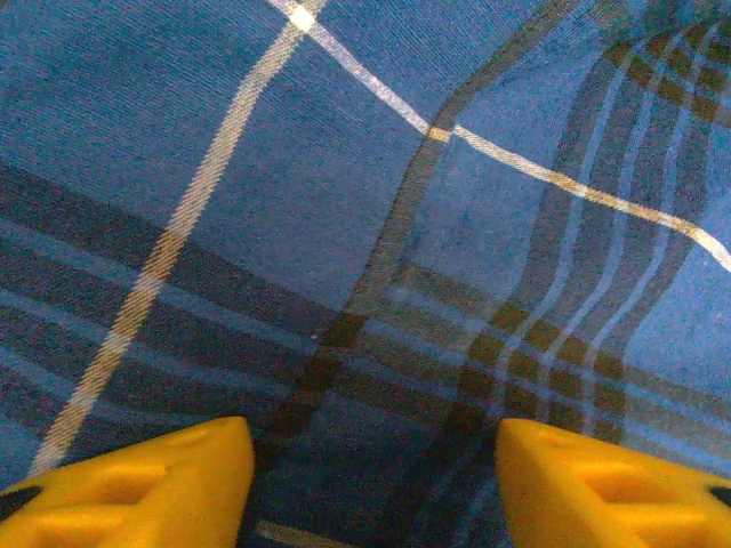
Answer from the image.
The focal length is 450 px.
What's the left-right and up-down distance between where the gripper is pointing and the paler checked cloth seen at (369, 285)?
a: left by 0 mm, then down by 27 mm b: left by 0 mm, then up by 27 mm
b: left by 0 mm, then up by 27 mm
Give the along-axis distance from the fingertip plane to the paler checked cloth. In mm, please.
19 mm.
